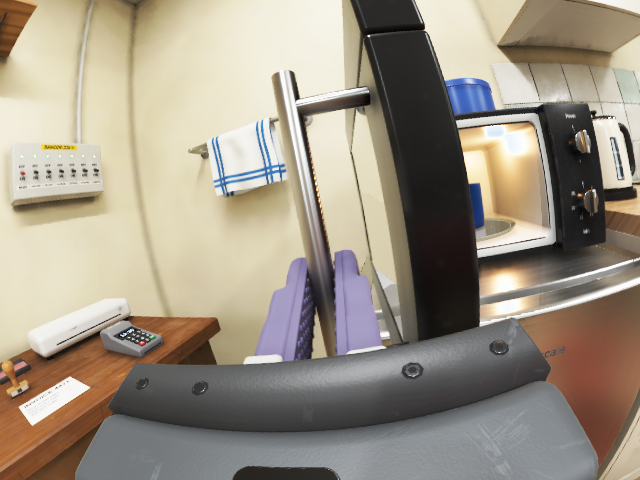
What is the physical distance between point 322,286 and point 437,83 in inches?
3.95

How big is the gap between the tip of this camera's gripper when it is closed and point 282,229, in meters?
0.837

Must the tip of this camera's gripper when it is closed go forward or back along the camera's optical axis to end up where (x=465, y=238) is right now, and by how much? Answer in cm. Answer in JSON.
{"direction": "back", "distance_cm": 5.2}

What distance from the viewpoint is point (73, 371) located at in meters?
0.408

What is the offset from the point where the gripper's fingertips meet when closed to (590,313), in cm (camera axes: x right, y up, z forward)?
(35.0, -8.0, 8.8)

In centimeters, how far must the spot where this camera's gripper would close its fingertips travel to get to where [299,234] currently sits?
81.5

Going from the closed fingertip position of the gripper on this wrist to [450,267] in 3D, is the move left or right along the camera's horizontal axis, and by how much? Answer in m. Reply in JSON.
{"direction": "right", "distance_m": 0.048}

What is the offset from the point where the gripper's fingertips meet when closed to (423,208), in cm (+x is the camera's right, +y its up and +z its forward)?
(3.5, 2.8, -5.2)

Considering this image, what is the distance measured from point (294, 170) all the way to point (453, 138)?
6.8 cm

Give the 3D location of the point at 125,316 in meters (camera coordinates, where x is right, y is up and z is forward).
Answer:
(-0.625, -0.246, 0.737)

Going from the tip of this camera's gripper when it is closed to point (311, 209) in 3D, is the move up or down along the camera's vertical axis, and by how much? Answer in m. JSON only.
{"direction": "up", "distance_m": 0.030}

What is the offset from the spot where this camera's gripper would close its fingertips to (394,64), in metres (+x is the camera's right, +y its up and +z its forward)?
(0.026, 0.084, -0.059)

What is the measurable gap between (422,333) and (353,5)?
0.142 metres

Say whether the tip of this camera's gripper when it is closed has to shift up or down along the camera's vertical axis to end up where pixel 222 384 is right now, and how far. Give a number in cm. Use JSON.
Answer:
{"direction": "down", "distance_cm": 1.9}

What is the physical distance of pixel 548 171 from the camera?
14.48 inches

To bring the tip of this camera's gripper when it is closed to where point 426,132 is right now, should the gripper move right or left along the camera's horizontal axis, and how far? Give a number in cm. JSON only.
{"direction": "right", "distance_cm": 3.7}

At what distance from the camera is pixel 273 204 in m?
0.969

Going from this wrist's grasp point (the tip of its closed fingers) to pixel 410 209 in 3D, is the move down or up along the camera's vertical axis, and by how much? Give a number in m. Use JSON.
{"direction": "up", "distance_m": 0.027}

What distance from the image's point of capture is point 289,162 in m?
0.123

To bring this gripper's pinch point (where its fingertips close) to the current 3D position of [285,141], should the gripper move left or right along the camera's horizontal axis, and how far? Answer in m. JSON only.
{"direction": "left", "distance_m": 0.019}
